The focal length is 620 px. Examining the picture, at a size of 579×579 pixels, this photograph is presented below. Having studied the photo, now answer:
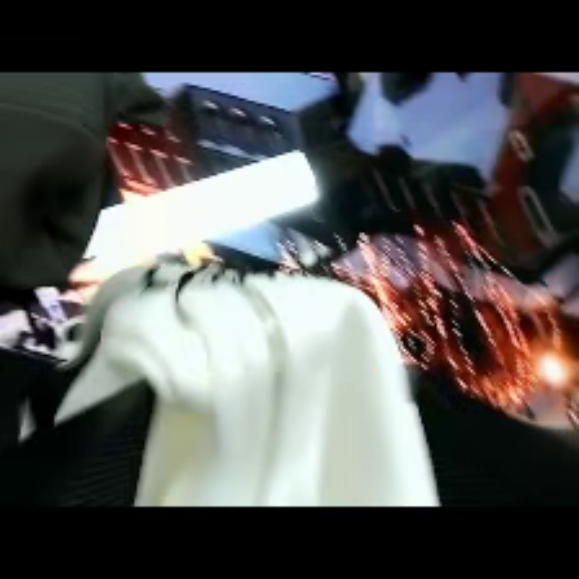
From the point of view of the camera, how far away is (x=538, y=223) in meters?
0.517

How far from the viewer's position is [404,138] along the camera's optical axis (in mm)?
516

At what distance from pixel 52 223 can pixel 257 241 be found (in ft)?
0.476

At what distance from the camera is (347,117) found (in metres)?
0.509

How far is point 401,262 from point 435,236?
38 millimetres

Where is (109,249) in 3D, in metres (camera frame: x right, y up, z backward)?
(-0.115, 0.036, -0.444)

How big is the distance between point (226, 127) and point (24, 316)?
0.676 feet

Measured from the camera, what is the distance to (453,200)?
510 millimetres

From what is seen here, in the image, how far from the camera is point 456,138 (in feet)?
1.721

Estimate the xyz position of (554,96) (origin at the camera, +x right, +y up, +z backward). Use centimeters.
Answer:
(24.9, 17.8, -54.4)

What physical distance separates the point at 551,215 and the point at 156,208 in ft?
1.069

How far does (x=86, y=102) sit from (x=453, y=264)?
0.298 m

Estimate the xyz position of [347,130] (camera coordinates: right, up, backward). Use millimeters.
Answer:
(63, 138, -506)

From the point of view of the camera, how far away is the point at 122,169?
459mm

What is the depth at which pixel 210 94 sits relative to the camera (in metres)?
0.487

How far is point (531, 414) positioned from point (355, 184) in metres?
0.225

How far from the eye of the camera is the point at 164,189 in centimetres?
46.2

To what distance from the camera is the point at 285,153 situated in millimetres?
489
